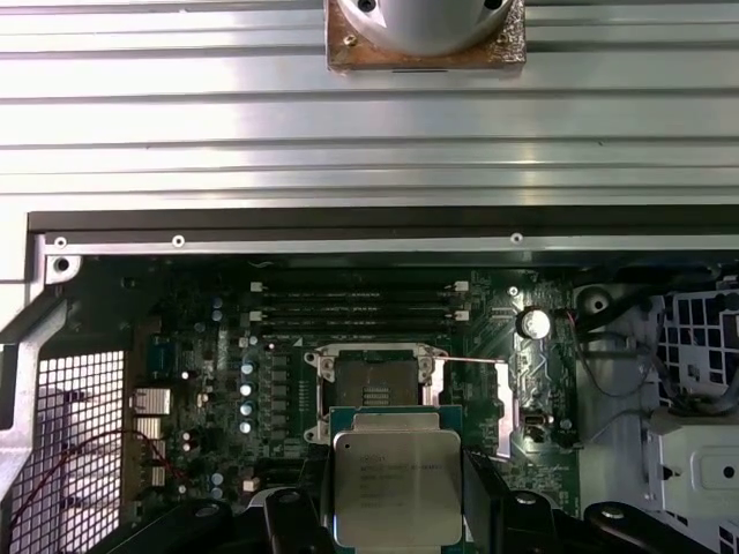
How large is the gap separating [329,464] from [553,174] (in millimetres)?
298

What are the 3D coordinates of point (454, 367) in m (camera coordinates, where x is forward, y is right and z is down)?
(0.327, 0.061, 0.061)

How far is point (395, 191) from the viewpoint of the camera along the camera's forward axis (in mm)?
357

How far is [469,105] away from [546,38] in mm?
84

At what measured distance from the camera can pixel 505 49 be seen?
35.4 cm

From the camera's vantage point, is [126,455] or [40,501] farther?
[126,455]

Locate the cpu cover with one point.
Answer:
(505, 405)

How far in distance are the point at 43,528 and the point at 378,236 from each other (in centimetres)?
22.1

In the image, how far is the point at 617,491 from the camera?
33.1 cm

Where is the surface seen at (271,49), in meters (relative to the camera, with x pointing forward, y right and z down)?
(0.368, -0.079, -0.189)

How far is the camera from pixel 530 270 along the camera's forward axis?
33.2 cm

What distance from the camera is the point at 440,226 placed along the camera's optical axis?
0.605 feet

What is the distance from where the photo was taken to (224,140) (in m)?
0.363

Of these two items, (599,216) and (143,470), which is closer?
(599,216)

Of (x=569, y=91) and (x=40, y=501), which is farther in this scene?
(x=569, y=91)

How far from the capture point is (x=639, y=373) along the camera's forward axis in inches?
13.29

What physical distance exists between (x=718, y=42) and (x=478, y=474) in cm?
41.6

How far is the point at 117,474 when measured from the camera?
286 mm
